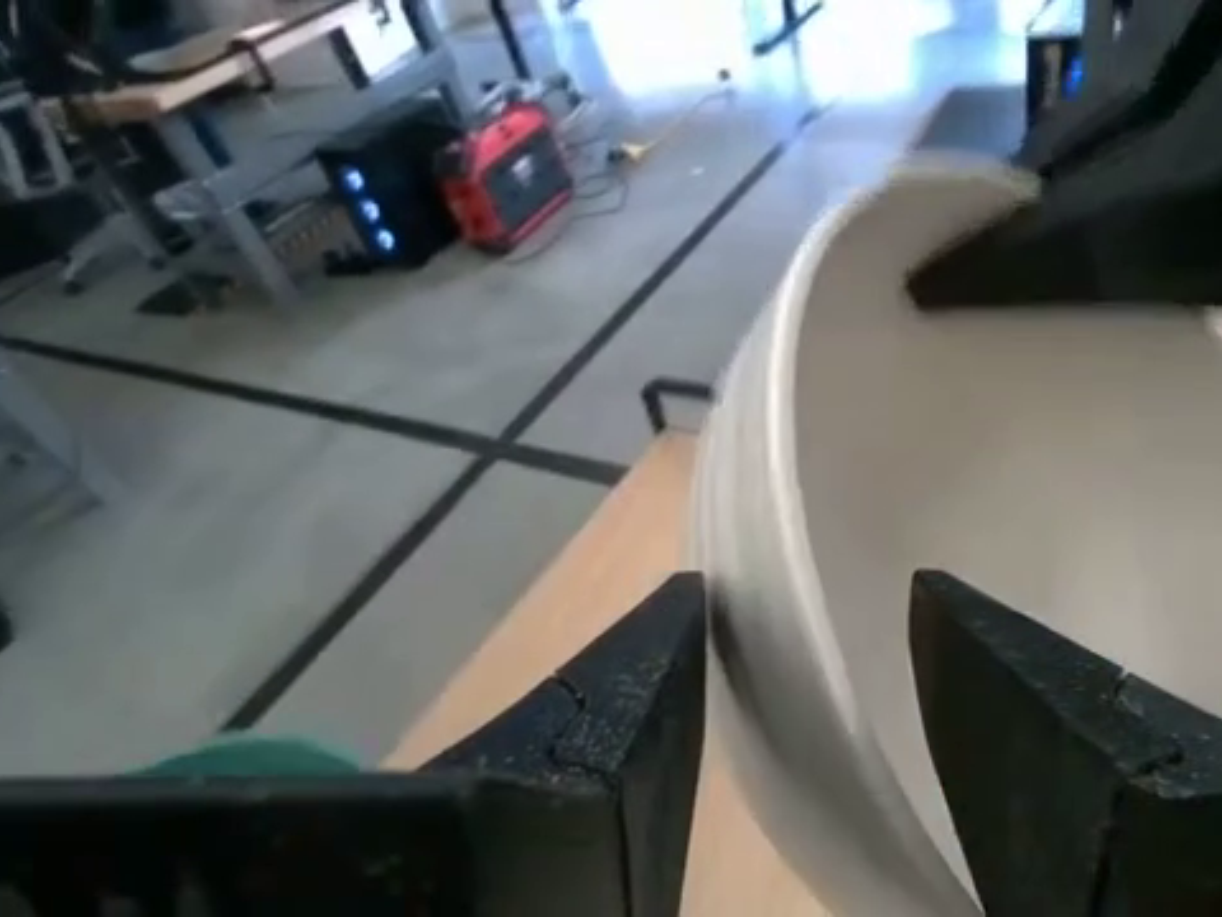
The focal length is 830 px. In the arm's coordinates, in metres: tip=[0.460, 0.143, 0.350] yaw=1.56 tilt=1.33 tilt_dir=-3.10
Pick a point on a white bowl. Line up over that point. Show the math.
White bowl: pixel (1039, 449)
Where the gripper would land: (808, 609)
Gap right in the picture ≈ 0.052 m
Gap up in the picture ≈ 0.074 m
Picture right, in the arm's axes = (cos(yaw), sin(yaw)) = (cos(1.56), sin(1.56)) = (0.011, 1.000)
Picture up, in the arm's axes = (-sin(yaw), cos(yaw)) = (-1.000, 0.011)
Move = gap right × picture right + gap up × picture up = 0.052 × (0.011, 1.000) + 0.074 × (-1.000, 0.011) = (-0.073, 0.053) m
New position = tip + move = (0.460, 0.143) + (-0.073, 0.053) = (0.387, 0.196) m
Length of the move = √((-0.073)² + 0.053²) = 0.090 m
Lined up before the move (within 0.02 m)? 0.090 ≥ 0.02, so no
